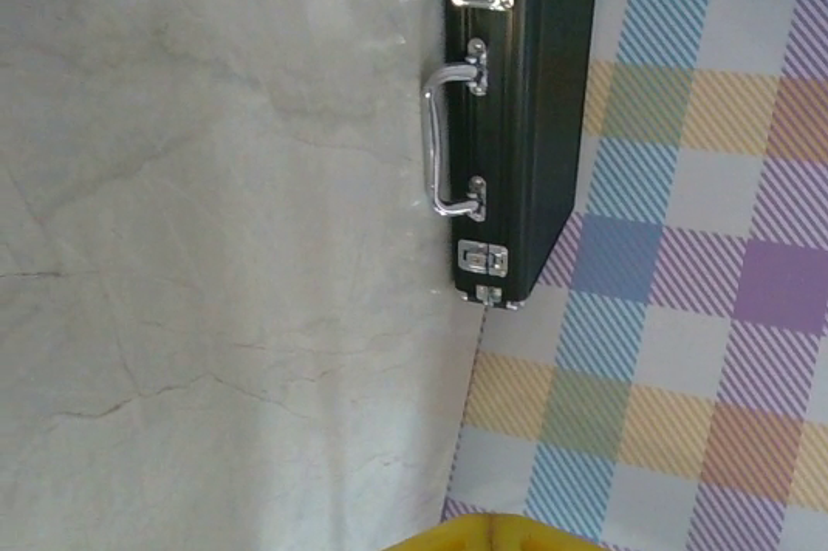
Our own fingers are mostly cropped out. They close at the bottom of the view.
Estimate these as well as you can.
fingertip-to-black case seen at <514, 136> distance: 365 millimetres.
left-right and up-down from the tool axis to the silver handle: 9 millimetres left, then 43 millimetres up.
fingers to the silver handle forward along the gripper's pointing direction: 358 millimetres.
